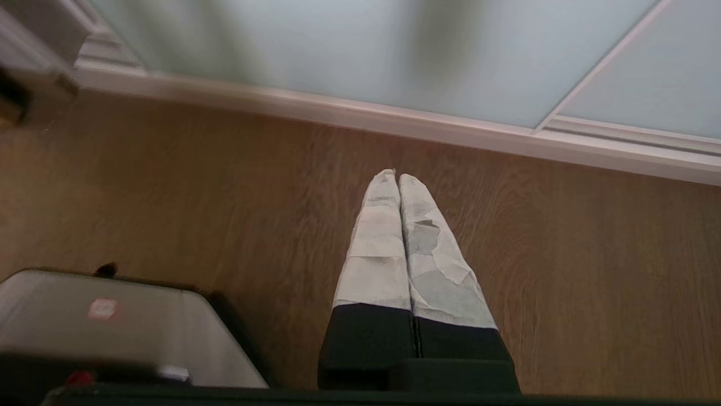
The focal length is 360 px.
**Question:** Work out how far the door near column 349, row 51 is from the camera's viewpoint. Use centimetres. Number only.
**Answer:** 61.5

**Question:** Work out how far the spot at pixel column 21, row 163 is from the camera's viewpoint. Use centimetres. Number only.
**Answer:** 77.8

**Question:** Work out how far the spot at pixel column 45, row 154 is from the camera's viewpoint. Use centimetres. Number only.
**Answer:** 78.9

**Question:** Work out how far the spot at pixel column 267, row 266 is from the camera's viewpoint. Use centimetres. Number only.
**Answer:** 74.2

